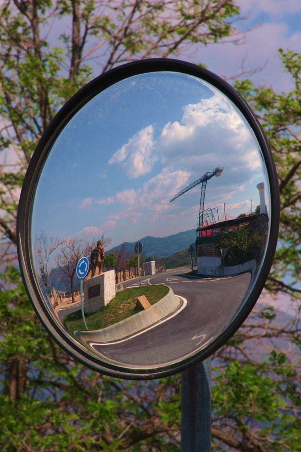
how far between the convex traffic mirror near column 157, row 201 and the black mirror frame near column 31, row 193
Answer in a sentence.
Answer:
The real-world distance between the convex traffic mirror near column 157, row 201 and the black mirror frame near column 31, row 193 is approximately 0.41 m.
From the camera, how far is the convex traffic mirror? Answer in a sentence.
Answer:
In this image, the depth of the convex traffic mirror is roughly 1.54 m.
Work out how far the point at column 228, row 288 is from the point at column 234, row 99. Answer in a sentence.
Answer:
The Euclidean distance from the point at column 228, row 288 to the point at column 234, row 99 measures 0.45 m.
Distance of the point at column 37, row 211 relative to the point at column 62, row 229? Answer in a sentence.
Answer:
The Euclidean distance from the point at column 62, row 229 to the point at column 37, row 211 measures 0.12 m.
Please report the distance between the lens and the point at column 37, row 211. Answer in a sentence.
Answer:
From the lens, the point at column 37, row 211 is about 1.73 m away.
